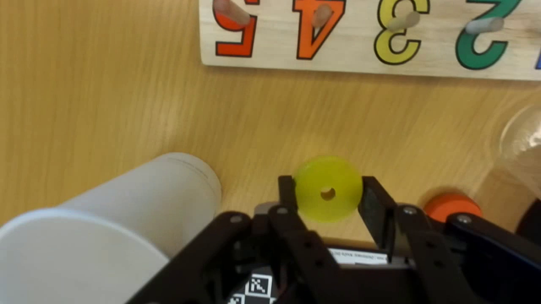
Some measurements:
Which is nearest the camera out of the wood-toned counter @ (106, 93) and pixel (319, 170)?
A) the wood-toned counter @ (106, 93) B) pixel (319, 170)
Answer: B
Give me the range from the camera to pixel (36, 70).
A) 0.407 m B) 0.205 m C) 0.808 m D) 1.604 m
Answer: B
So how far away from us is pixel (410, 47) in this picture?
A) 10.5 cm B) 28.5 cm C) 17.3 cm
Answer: C
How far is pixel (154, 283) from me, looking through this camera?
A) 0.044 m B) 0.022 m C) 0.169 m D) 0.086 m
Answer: D
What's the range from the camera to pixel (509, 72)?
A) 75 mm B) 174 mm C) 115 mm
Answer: B
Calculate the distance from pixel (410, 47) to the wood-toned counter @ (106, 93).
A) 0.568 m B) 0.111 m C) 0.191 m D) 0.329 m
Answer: C
